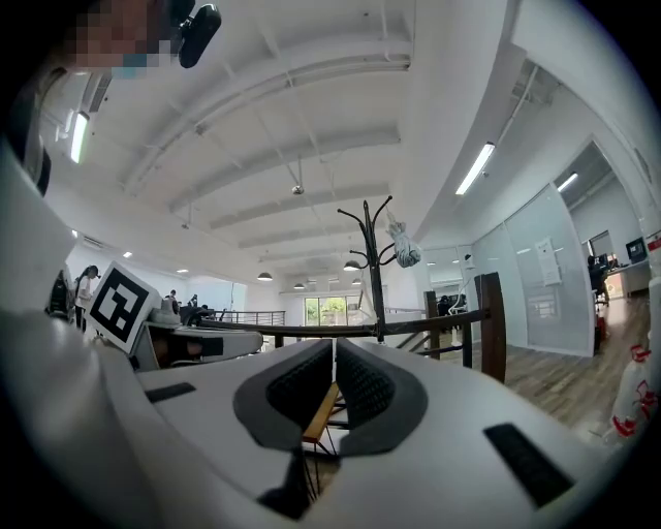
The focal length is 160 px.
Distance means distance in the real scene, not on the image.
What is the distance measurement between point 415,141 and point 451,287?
3717 millimetres

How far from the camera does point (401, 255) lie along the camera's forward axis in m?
0.629

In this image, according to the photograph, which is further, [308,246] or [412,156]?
[308,246]

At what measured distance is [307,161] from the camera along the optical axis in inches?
96.33

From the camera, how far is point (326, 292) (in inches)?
251.61

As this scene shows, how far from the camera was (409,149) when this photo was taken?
6.013ft

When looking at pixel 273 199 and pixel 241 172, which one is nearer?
pixel 241 172

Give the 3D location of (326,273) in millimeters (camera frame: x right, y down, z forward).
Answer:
(-333, 453, 6708)

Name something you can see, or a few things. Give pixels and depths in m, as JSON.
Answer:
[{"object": "umbrella", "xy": [403, 247], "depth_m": 0.628}]

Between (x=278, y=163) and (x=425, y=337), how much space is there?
12.678 feet

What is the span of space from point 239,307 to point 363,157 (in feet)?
22.996

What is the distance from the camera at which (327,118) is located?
5.885 ft

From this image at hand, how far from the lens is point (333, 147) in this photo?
87.92 inches

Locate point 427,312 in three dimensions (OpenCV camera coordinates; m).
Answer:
(1.479, 0.796, 2.227)

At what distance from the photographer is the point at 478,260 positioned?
294.8 cm

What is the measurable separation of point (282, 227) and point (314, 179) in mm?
2266

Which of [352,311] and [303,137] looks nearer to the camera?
[303,137]

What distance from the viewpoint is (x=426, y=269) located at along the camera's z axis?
3.515 metres
